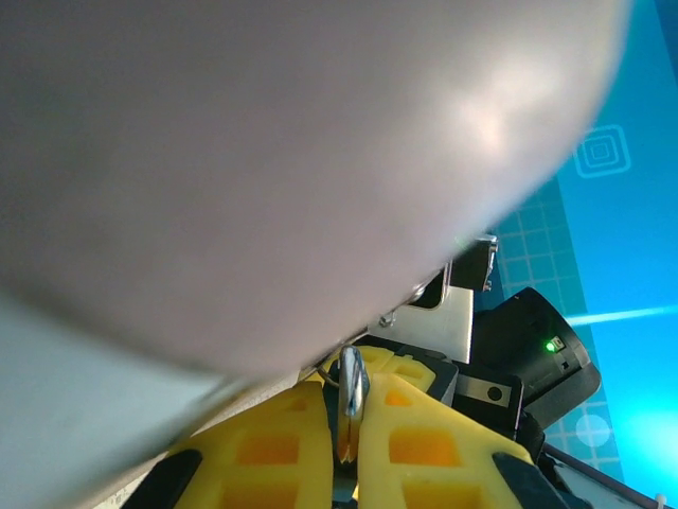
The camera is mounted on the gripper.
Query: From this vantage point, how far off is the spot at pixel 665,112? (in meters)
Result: roughly 0.62 meters
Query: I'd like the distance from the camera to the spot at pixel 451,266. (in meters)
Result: roughly 0.19 meters
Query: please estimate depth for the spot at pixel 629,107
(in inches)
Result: roughly 25 inches
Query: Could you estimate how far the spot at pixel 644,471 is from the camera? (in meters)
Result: roughly 0.56 meters
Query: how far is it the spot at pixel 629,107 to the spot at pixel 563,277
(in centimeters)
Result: roughly 28 centimeters
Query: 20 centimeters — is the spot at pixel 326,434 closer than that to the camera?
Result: yep
